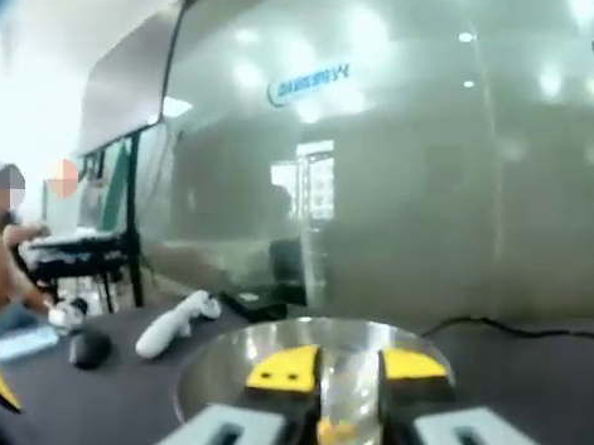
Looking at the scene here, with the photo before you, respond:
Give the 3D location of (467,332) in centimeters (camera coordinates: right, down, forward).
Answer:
(26.6, 18.1, 33.5)

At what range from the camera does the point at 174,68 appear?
3.368 ft

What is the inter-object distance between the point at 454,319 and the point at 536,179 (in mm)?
289

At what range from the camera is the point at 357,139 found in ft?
1.711

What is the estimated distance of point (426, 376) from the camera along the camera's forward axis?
2.73 inches

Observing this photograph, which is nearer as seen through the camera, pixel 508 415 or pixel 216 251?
pixel 508 415

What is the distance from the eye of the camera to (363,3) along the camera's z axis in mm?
486

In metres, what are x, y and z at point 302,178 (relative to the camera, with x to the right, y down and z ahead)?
(0.010, -0.102, 0.610)

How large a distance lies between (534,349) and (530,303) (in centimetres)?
13.2

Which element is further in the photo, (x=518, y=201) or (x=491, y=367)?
(x=518, y=201)

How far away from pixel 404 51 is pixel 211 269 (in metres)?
0.828

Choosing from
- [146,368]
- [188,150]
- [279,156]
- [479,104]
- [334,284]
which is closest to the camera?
[146,368]

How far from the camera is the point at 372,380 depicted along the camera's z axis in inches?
7.70

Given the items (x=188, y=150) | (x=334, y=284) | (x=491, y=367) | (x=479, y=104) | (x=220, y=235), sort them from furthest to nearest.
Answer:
(x=188, y=150), (x=220, y=235), (x=334, y=284), (x=479, y=104), (x=491, y=367)

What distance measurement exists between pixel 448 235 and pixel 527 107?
0.952 feet

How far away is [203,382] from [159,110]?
1.808ft

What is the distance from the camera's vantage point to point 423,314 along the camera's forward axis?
1.498 ft

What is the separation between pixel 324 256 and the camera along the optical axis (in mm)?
598

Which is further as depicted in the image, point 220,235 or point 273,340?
point 220,235

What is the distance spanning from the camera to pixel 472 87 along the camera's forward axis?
365 millimetres

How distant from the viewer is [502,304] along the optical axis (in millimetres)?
354

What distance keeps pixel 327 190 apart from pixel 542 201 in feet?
1.432

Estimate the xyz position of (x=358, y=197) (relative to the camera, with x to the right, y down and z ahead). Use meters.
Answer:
(0.126, -0.052, 0.531)
